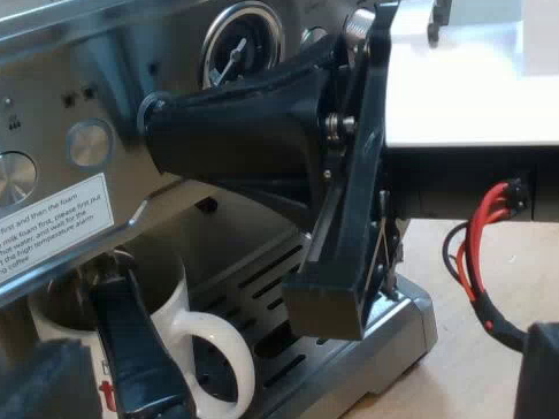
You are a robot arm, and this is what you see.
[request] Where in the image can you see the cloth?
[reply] The camera can't see the cloth from here.
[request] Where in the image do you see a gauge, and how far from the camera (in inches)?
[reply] (242,43), 11 inches
